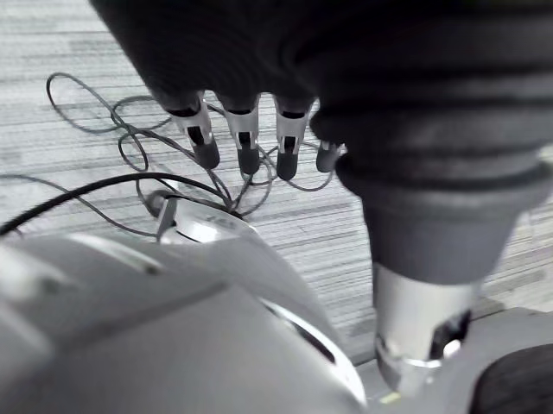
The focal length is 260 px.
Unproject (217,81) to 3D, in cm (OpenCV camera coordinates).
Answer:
(-2.2, -4.5, 8.8)

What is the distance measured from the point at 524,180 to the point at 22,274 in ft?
0.522

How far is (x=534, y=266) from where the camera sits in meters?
0.781

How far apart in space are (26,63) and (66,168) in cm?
22.1

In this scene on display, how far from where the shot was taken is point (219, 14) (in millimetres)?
61

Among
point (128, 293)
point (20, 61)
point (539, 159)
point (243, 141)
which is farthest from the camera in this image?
point (20, 61)

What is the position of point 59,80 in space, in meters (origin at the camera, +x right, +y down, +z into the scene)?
(-0.430, -0.262, 0.503)

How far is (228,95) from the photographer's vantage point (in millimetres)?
100

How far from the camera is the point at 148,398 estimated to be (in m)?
0.098

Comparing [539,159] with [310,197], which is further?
[310,197]

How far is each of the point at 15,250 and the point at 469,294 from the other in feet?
0.574

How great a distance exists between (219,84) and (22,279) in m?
0.105

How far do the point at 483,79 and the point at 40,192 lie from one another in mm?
646

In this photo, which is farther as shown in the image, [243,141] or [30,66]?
[30,66]

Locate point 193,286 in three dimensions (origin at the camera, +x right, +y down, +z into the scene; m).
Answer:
(-0.056, 0.045, 0.167)

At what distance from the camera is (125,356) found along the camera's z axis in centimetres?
11.0

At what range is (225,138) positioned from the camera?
22.71 inches

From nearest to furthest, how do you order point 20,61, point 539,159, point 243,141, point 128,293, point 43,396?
point 539,159, point 43,396, point 128,293, point 243,141, point 20,61

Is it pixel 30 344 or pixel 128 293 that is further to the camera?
pixel 128 293

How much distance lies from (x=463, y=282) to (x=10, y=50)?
78.1cm

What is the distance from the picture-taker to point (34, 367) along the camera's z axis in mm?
102

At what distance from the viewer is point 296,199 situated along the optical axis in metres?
0.603

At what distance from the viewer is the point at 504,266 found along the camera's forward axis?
2.466 ft
